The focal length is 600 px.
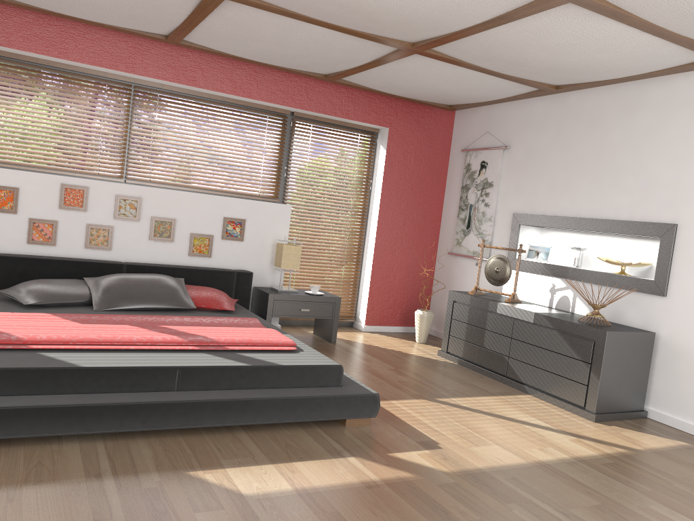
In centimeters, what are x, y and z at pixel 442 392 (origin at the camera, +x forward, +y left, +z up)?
(424, -68, -93)

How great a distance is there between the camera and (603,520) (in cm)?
253

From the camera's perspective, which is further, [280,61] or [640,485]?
[280,61]

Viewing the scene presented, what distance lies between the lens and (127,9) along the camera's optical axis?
13.0 feet

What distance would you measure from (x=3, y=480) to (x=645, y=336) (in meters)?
3.84

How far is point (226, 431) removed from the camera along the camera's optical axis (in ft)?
9.93

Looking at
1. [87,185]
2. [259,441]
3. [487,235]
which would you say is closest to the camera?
[259,441]

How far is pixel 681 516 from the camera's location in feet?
8.75

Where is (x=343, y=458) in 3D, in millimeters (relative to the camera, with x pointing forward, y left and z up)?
(2853, 18, -941)

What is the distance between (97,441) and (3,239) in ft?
8.40

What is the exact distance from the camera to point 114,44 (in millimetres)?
4847

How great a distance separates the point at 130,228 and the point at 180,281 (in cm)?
71

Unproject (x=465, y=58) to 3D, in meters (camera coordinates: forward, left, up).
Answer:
(4.30, -0.85, 1.44)

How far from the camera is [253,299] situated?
5455 millimetres

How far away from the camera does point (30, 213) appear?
462 centimetres

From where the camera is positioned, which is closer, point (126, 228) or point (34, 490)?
point (34, 490)

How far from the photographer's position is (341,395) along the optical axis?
325 cm

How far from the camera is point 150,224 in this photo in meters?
5.04

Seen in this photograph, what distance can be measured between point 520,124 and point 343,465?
392 cm

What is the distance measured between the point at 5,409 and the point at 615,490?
2.77 meters

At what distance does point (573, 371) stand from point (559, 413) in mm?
310

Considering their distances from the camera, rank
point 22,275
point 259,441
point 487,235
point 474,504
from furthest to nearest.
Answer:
point 487,235
point 22,275
point 259,441
point 474,504

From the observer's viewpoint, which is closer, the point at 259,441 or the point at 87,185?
the point at 259,441
